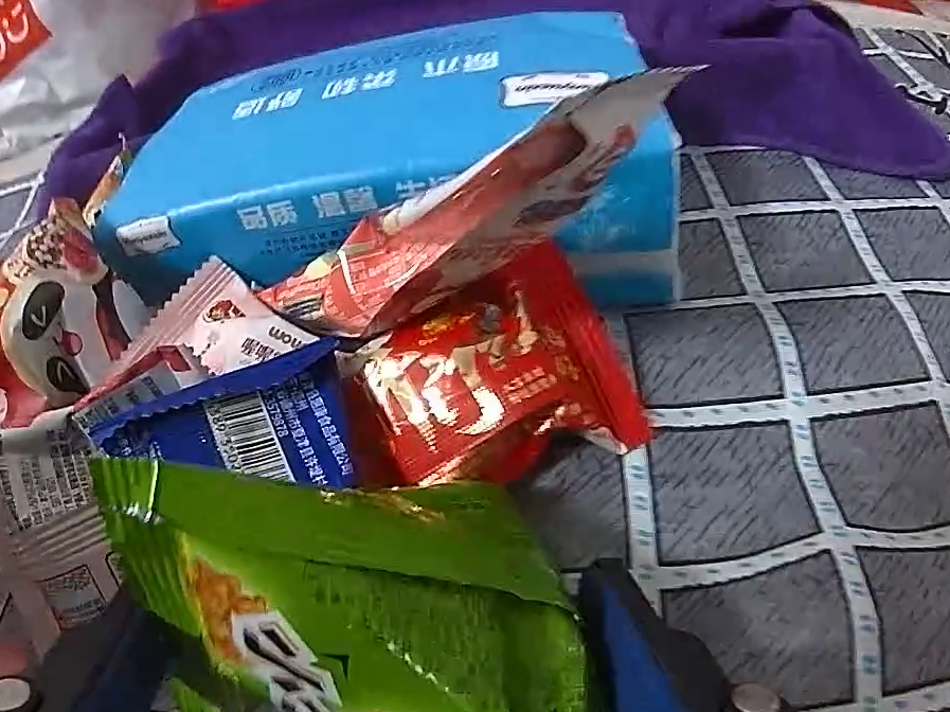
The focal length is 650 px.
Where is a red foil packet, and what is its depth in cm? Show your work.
Location: (465, 389)
Edge pixels: (439, 307), (522, 474)
Apparent size = √((522 − 439)² + (474 − 307)²) = 186 px
True size ≈ 3.8 cm
Depth = focal length × true size ÷ apparent size = 650 × 3.8 ÷ 186 = 13.3 cm
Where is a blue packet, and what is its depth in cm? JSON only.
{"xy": [271, 417], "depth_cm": 12.9}
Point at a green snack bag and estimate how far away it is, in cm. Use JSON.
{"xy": [395, 638], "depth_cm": 8.2}
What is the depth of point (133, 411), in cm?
12.9
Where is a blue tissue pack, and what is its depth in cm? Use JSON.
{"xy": [265, 170], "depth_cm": 15.5}
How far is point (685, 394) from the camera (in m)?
0.143
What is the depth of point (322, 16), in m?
0.362
